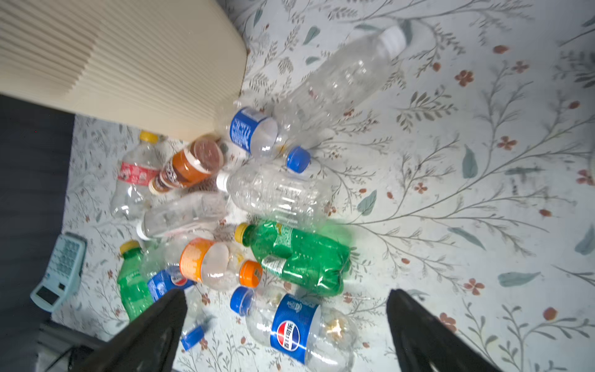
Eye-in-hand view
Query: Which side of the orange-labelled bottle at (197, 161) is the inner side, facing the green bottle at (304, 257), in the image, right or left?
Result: right
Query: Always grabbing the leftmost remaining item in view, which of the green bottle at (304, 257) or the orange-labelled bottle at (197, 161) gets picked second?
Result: the green bottle
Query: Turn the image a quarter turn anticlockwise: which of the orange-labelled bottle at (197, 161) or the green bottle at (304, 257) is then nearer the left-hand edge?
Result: the orange-labelled bottle
